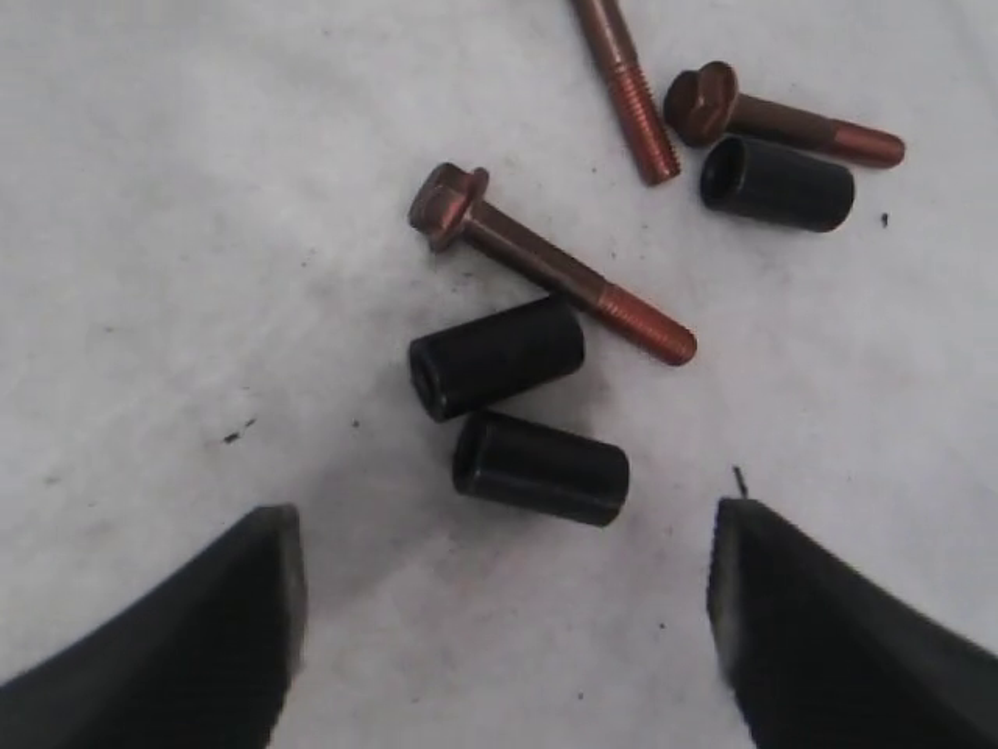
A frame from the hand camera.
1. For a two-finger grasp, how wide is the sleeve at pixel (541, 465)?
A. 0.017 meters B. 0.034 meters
A
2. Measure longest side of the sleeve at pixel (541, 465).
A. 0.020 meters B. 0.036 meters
B
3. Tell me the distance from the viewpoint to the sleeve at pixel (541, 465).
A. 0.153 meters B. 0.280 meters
A
